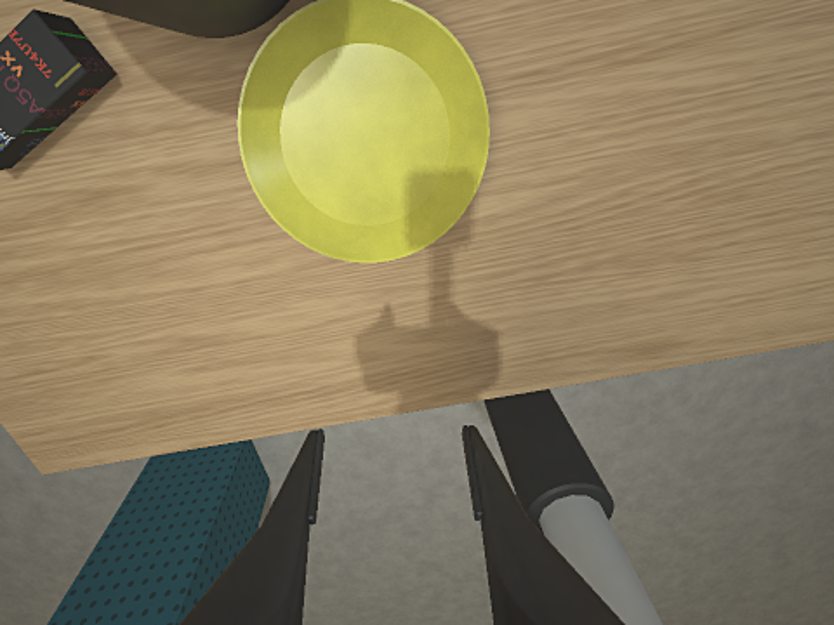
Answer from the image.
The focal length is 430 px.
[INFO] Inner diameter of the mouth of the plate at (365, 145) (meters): 0.15m
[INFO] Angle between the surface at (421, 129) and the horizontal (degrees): 0 degrees
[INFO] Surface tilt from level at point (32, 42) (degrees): 0 degrees
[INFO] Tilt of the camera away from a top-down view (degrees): 28 degrees
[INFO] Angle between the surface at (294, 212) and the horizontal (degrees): 40 degrees
